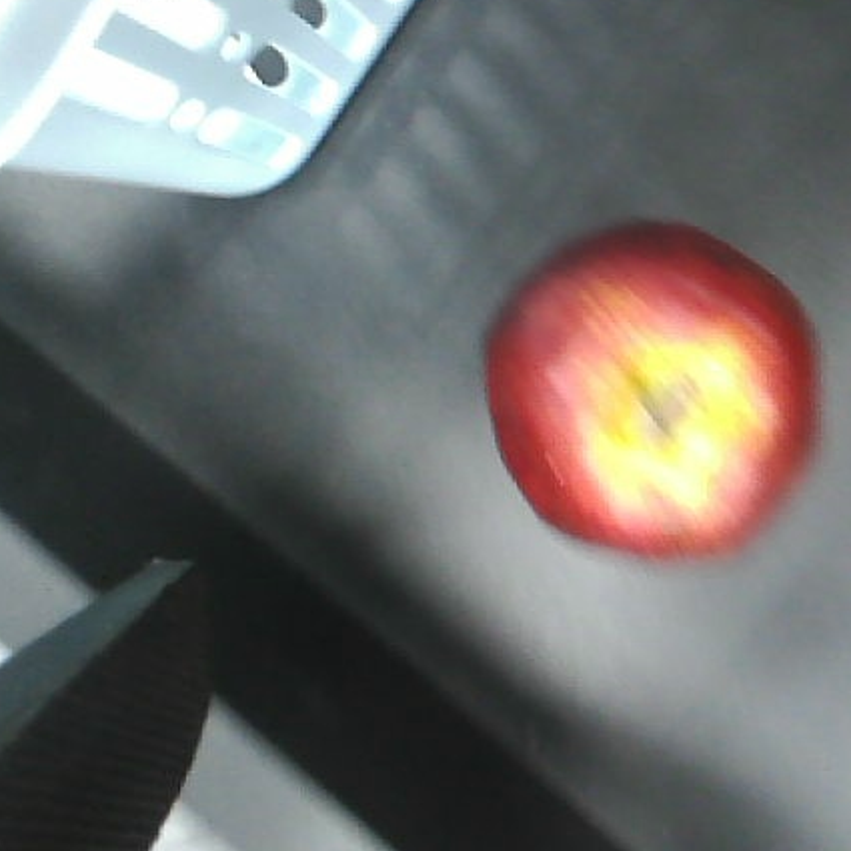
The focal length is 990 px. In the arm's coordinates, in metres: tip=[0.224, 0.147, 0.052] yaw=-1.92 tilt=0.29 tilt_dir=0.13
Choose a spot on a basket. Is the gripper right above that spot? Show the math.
Basket: at (169, 63)
Going straight down, the gripper lands at: (617, 501)
Error right in the picture ≈ -0.085 m
Error up in the picture ≈ 0.081 m
Picture right, in the arm's axes = (cos(yaw), sin(yaw)) = (cos(-1.92), sin(-1.92)) = (-0.342, -0.940)
Picture up, in the arm's axes = (-sin(yaw), cos(yaw)) = (0.940, -0.342)
Move = error right × picture right + error up × picture up = -0.085 × (-0.342, -0.940) + 0.081 × (0.940, -0.342) = (0.105, 0.052) m
Goal = tip + move = (0.224, 0.147) + (0.105, 0.052) = (0.329, 0.199) m
Distance to move = √(0.105² + 0.052²) = 0.117 m
Lined up (within 0.02 m)? 0.117 ≥ 0.02, so no
